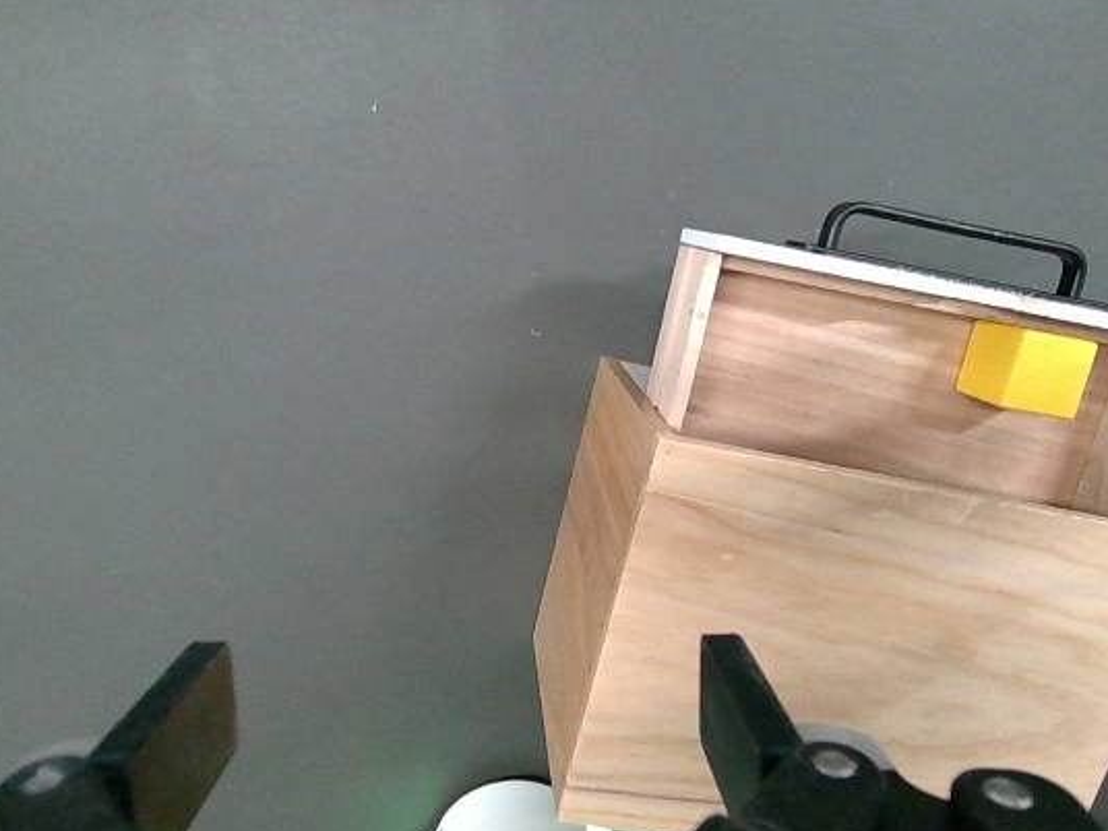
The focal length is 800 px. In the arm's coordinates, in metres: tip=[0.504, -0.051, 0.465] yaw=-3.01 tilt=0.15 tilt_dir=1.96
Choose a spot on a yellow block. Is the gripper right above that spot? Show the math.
Yellow block: at (1022, 368)
Where the gripper would land: (484, 329)
Gap right in the image ~ 0.317 m
Gap up in the image ~ -0.004 m
Image right, in the arm's axes = (cos(yaw), sin(yaw)) = (cos(-3.01), sin(-3.01)) = (-0.991, -0.131)
Image up, in the arm's axes = (-sin(yaw), cos(yaw)) = (0.131, -0.991)
Move = gap right * image right + gap up * image up = 0.317 * (-0.991, -0.131) + (-0.004) * (0.131, -0.991) = (-0.315, -0.038) m
New position = tip + move = (0.504, -0.051) + (-0.315, -0.038) = (0.189, -0.089) m
Length of the move = sqrt((-0.315)**2 + (-0.038)**2) = 0.317 m
Lined up (within 0.02 m)? 0.317 >= 0.02, so no
